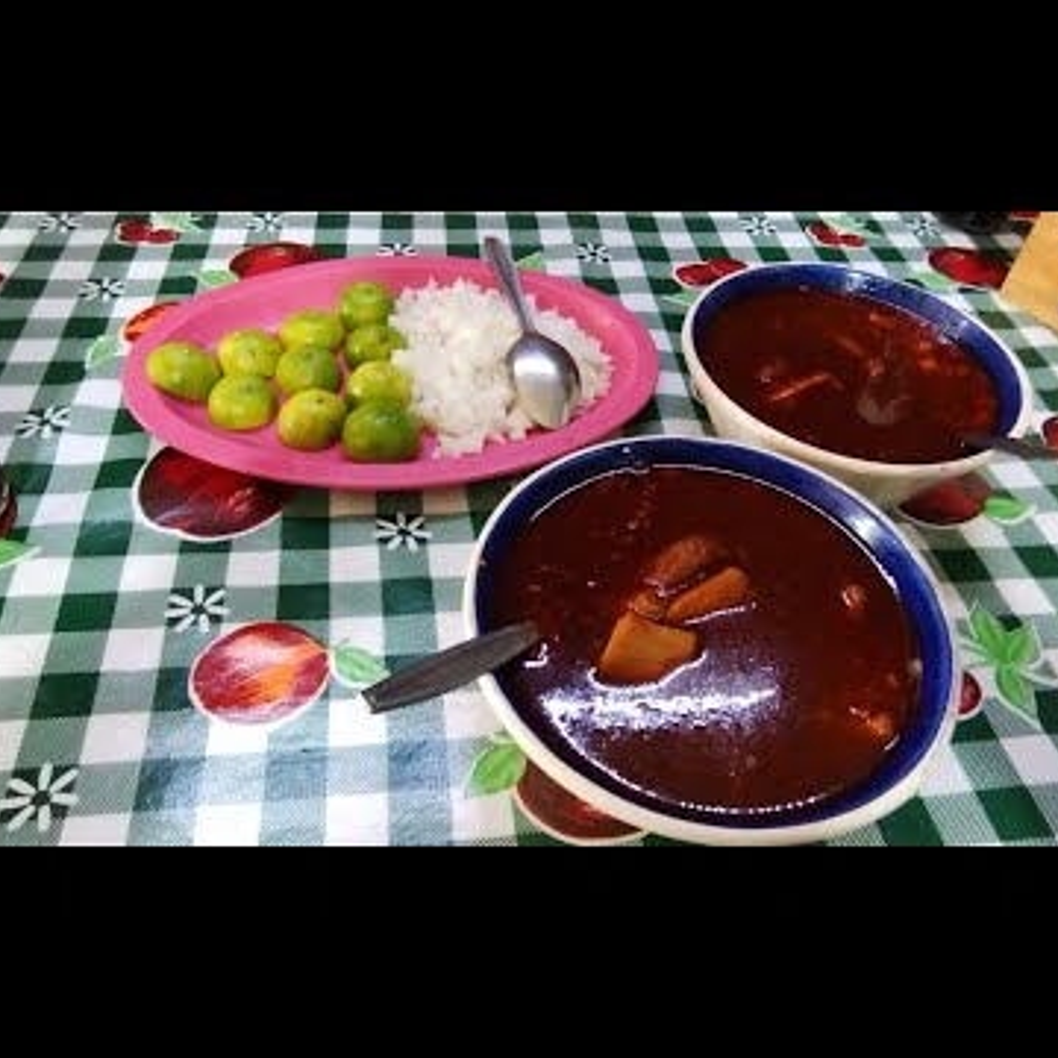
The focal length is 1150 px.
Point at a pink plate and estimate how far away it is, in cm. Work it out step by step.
Position in the image: (324, 292)
Edges: (124, 380), (659, 368)
Size in pixels = sqrt((659 - 124)^2 + (380 - 368)^2) = 535 px
True size ≈ 27.5 cm
Distance from the camera = focal length * true size / size in pixels = 1150 * 27.5 / 535 = 59.1 cm
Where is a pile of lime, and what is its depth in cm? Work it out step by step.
Position in the image: (307, 377)
Edges: (148, 368), (409, 386)
Size in pixels = sqrt((409 - 148)^2 + (386 - 368)^2) = 262 px
True size ≈ 12.7 cm
Distance from the camera = focal length * true size / size in pixels = 1150 * 12.7 / 262 = 55.7 cm
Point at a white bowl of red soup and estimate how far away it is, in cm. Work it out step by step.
Position in the image: (712, 639)
Edges: (477, 545), (947, 739)
Size in pixels = sqrt((947 - 477)^2 + (739 - 545)^2) = 508 px
True size ≈ 19.1 cm
Distance from the camera = focal length * true size / size in pixels = 1150 * 19.1 / 508 = 43.2 cm
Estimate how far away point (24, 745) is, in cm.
43.5
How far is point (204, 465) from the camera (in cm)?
54.1
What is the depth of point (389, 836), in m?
0.426
